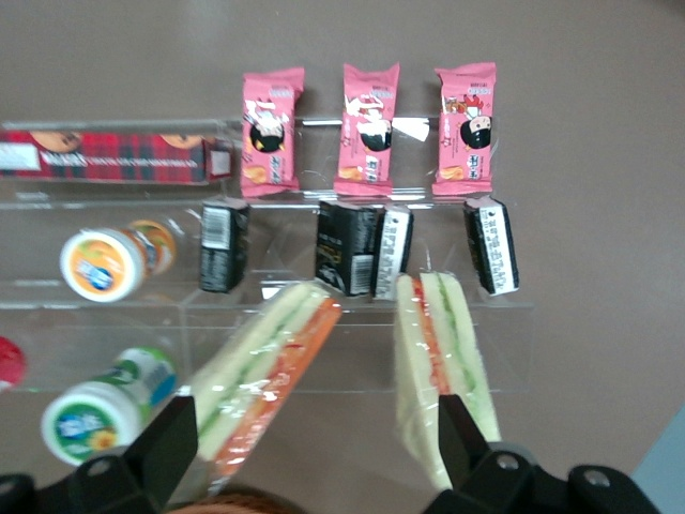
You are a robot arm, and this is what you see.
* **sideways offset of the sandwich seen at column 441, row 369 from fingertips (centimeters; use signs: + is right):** +7
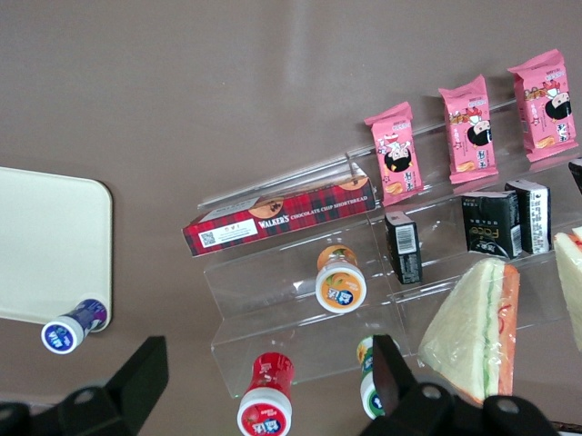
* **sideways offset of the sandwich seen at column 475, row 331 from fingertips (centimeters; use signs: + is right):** +18
